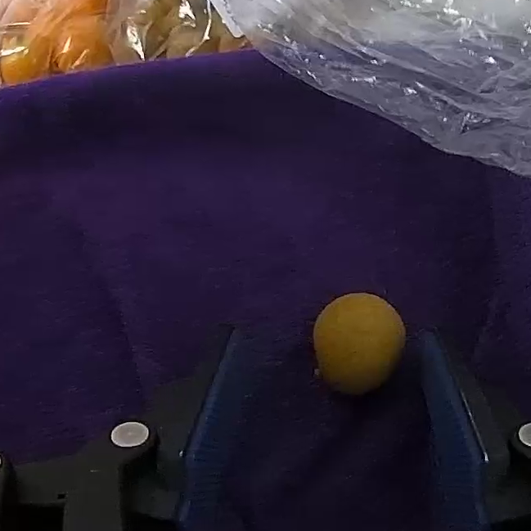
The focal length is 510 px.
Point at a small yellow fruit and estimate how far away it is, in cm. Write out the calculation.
Pixel: (358, 342)
Edges: (359, 293), (359, 395)
Size in pixels = 395 - 293 = 102 px
True size ≈ 2.6 cm
Distance from the camera = focal length * true size / size in pixels = 510 * 2.6 / 102 = 13.0 cm
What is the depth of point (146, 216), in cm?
17.0
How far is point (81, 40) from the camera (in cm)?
22.1
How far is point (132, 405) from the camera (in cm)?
13.1
